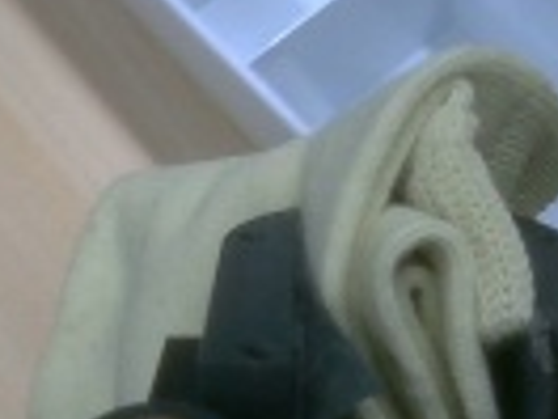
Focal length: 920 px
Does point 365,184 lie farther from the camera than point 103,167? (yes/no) no
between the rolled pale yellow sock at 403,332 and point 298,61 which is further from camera point 298,61
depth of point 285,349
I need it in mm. ~73 millimetres
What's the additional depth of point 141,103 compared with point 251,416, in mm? ~229 millimetres
